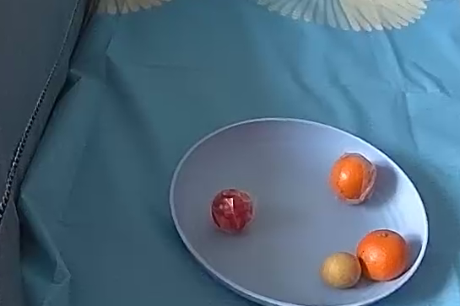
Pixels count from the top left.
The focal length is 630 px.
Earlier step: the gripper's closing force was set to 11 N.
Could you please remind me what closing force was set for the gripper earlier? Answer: The gripper's closing force was set to 11 N.
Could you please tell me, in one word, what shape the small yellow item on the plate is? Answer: Round
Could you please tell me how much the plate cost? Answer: I'm sorry, but I can't tell the plate's price from a photo.
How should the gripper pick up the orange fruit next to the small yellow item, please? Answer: Gently, without squeezing too hard.
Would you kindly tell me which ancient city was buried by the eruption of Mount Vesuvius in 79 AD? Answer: Pompeii was buried by that eruption, along with nearby towns such as Herculaneum.
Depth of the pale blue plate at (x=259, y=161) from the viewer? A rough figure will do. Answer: About 52 cm.
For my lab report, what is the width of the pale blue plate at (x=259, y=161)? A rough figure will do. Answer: About 20 cm.
